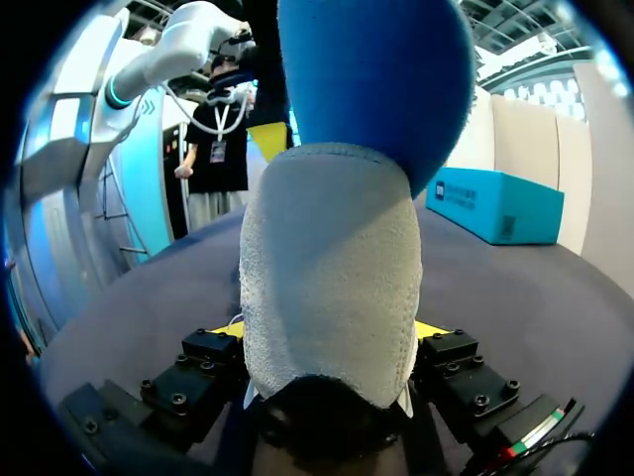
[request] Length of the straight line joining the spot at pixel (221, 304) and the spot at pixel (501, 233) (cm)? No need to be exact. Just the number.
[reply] 46
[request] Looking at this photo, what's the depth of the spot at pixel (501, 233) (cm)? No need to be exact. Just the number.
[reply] 30
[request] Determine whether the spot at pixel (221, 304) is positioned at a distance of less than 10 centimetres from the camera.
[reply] No
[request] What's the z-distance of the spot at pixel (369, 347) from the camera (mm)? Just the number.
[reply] 55
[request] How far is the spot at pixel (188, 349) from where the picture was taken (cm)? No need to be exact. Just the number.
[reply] 6
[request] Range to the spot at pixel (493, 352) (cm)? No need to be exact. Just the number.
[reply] 11
